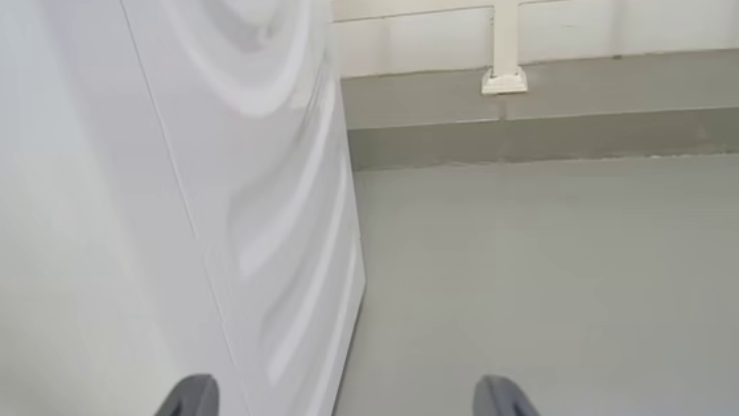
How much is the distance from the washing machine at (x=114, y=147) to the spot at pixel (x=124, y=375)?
123mm
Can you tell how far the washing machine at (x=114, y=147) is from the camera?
254mm
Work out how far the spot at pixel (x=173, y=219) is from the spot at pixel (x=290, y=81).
197mm
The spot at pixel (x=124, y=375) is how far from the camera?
309mm
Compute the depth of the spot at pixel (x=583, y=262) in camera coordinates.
745mm
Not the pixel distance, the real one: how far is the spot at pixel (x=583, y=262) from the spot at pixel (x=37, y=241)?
611mm
